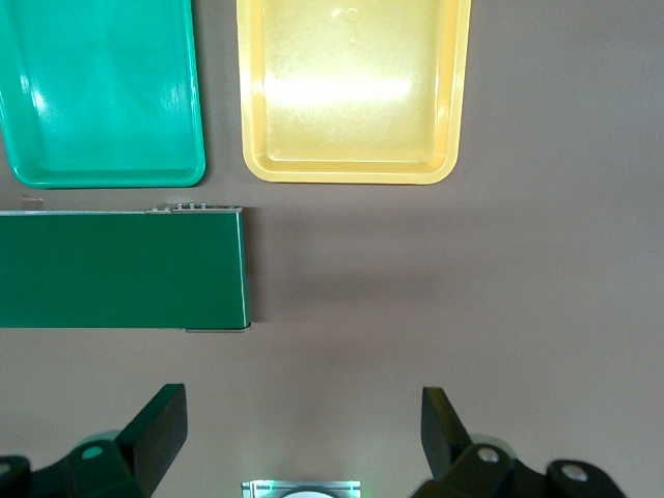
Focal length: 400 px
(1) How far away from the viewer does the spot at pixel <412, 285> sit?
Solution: 56.5 centimeters
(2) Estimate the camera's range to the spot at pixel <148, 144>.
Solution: 52.1 centimeters
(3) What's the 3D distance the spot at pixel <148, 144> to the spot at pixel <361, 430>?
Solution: 52.0 centimeters
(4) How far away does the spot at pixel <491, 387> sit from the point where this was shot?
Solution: 60.5 centimeters
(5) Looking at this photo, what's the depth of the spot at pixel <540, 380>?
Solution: 60.0 centimeters
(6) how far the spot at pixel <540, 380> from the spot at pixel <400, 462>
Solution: 25.4 centimeters
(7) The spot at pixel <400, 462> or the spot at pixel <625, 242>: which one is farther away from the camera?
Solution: the spot at pixel <400, 462>
